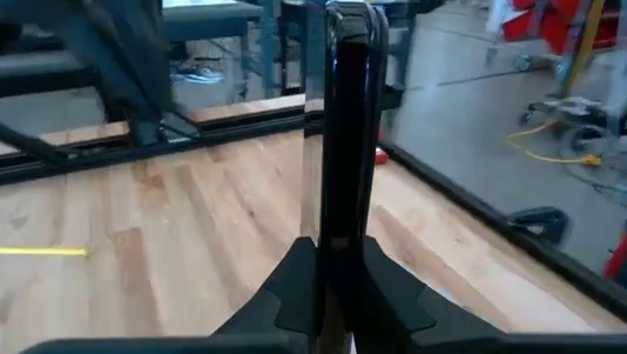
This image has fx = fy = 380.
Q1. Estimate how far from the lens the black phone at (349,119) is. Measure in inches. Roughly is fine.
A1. I'd estimate 3 in.

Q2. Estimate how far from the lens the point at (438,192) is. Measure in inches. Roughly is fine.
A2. I'd estimate 24 in.

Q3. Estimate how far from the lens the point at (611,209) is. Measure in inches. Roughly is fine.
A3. I'd estimate 91 in.

